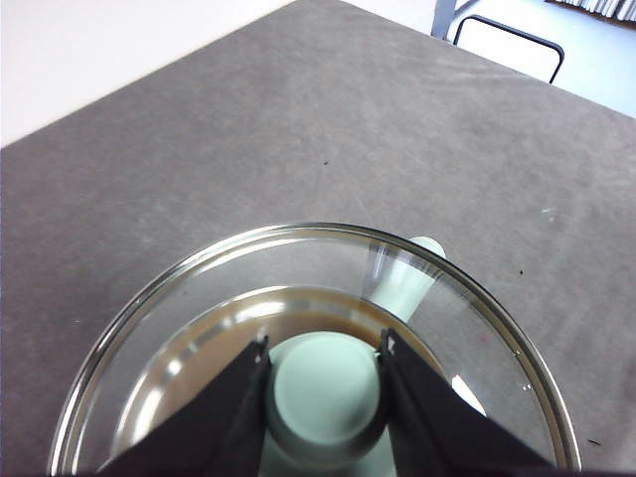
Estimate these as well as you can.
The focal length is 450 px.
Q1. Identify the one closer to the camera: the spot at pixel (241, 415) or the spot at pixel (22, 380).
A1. the spot at pixel (241, 415)

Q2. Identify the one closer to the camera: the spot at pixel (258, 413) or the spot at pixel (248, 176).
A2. the spot at pixel (258, 413)

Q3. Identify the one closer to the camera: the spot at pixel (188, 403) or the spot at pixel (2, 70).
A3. the spot at pixel (188, 403)

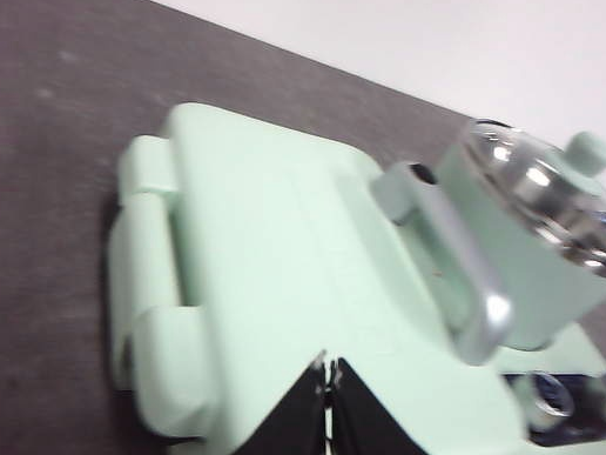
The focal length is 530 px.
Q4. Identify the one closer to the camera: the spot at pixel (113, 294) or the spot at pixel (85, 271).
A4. the spot at pixel (113, 294)

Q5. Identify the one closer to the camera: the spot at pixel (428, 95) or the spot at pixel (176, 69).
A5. the spot at pixel (176, 69)

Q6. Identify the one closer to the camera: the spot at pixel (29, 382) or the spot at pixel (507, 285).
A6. the spot at pixel (29, 382)

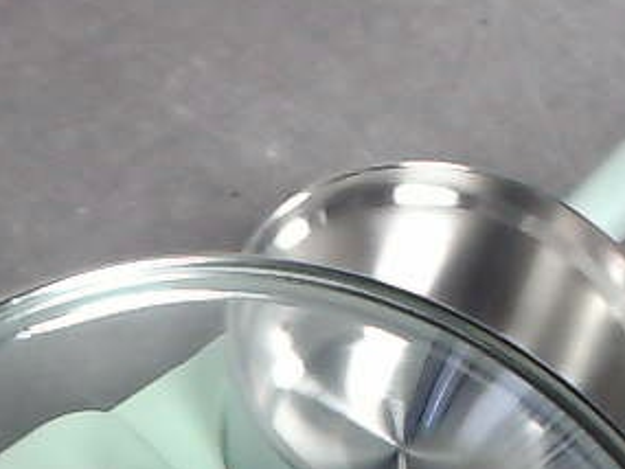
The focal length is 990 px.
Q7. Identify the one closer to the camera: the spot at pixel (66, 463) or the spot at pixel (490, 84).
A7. the spot at pixel (66, 463)

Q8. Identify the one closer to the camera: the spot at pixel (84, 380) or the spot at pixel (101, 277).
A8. the spot at pixel (101, 277)

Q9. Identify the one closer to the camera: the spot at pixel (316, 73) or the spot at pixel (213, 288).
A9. the spot at pixel (213, 288)

